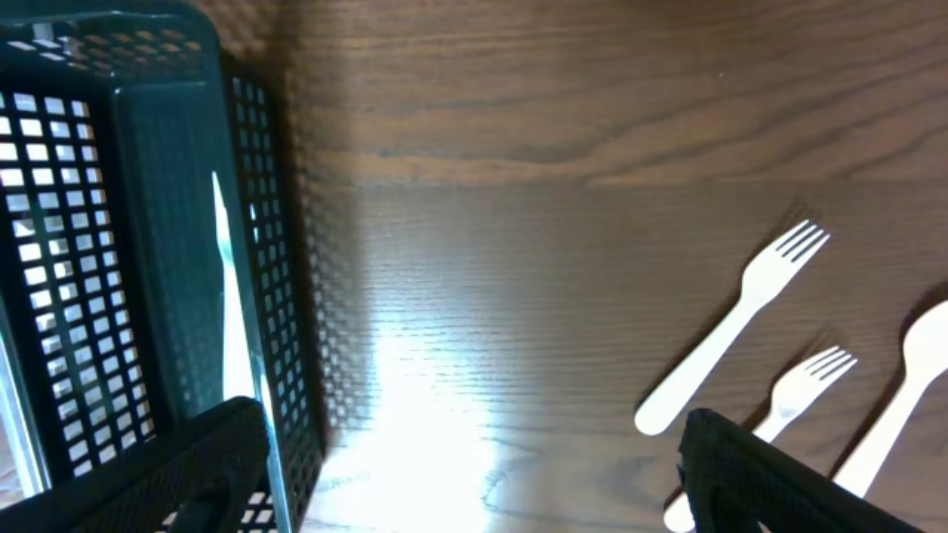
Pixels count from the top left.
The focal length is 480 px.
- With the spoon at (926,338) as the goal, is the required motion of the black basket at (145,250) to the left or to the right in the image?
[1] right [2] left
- 1
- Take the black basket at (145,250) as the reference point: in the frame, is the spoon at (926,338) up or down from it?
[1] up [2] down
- 2
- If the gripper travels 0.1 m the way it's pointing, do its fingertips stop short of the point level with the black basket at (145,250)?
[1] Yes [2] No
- 1
